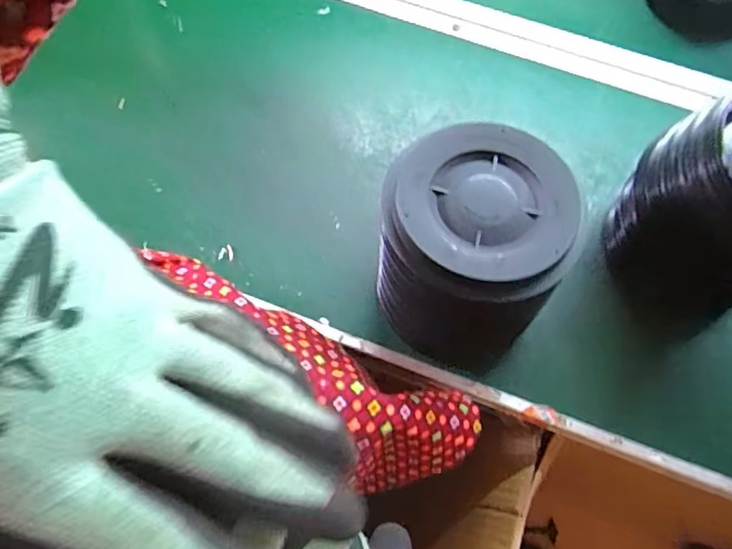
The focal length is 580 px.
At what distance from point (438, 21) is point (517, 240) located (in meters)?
0.341

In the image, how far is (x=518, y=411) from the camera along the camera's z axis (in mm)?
437

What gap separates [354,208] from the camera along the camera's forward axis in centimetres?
49.2

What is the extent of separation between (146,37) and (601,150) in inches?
17.67

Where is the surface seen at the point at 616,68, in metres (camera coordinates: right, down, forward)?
(0.244, -0.201, 0.562)

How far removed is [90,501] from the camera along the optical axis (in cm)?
12.6

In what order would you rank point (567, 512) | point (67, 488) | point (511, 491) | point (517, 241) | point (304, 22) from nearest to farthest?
point (67, 488), point (517, 241), point (511, 491), point (304, 22), point (567, 512)

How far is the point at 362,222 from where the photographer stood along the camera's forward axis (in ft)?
1.603

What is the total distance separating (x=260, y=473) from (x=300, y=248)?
344 mm

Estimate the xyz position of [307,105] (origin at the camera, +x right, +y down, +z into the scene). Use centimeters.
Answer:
(-5.5, -15.7, 53.5)

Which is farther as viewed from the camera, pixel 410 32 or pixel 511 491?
pixel 410 32

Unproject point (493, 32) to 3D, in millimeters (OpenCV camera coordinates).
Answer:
(127, -242, 576)

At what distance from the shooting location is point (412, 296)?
18.21 inches

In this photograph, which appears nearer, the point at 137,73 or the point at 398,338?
the point at 398,338

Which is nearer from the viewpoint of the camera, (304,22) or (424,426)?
(424,426)

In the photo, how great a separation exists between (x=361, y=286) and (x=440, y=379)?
99mm

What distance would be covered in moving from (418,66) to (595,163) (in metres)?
0.192

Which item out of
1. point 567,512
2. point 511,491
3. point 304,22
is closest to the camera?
point 511,491

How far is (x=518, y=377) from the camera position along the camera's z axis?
451mm

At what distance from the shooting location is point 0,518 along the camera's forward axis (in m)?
0.116

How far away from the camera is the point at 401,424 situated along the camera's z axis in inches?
13.84

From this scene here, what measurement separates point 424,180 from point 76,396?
10.21 inches

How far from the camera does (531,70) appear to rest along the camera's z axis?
1.849ft
